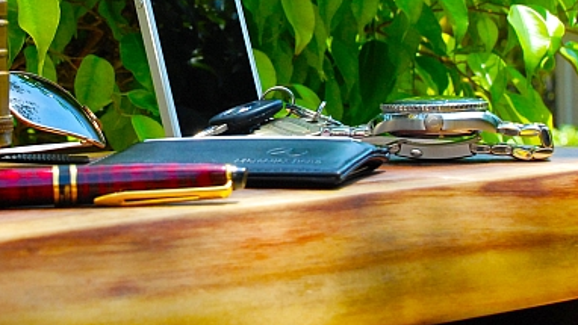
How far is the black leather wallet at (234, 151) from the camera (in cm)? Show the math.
Edge pixels: (96, 162), (384, 162)
Actual span ≈ 10.5 cm
Span in pixels = 384 − 96 = 288 px
Focal length ≈ 2160 px
Distance from the camera = focal length × actual span / span in pixels = 2160 × 10.5 / 288 = 78.8 cm
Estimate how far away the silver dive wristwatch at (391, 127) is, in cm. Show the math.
Edge pixels: (215, 121), (552, 139)
Actual span ≈ 13.4 cm
Span in pixels = √((552 − 215)² + (139 − 121)²) = 337 px
Distance from the camera = focal length × actual span / span in pixels = 2160 × 13.4 / 337 = 85.9 cm
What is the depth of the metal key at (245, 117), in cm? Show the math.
Edge pixels: (197, 134), (283, 109)
Actual span ≈ 3.7 cm
Span in pixels = √((283 − 197)² + (134 − 109)²) = 90 px
Distance from the camera = focal length × actual span / span in pixels = 2160 × 3.7 / 90 = 88.8 cm
